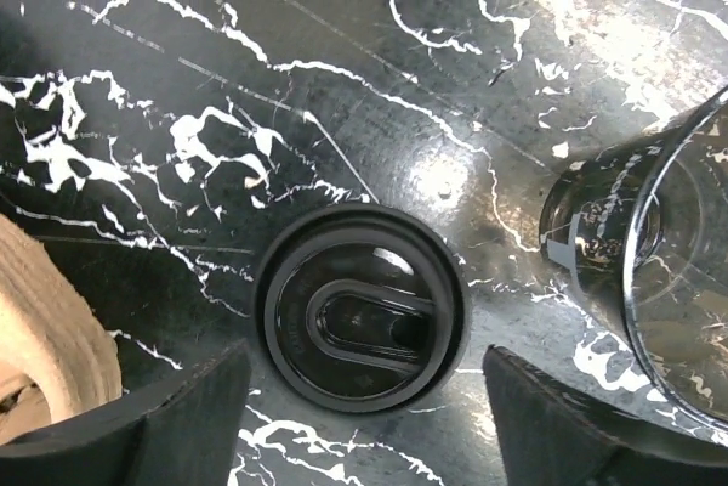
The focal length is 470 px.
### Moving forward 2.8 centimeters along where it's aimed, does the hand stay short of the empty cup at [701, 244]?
yes

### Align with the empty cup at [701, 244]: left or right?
right

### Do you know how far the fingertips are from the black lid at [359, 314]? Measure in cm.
5.4 centimeters

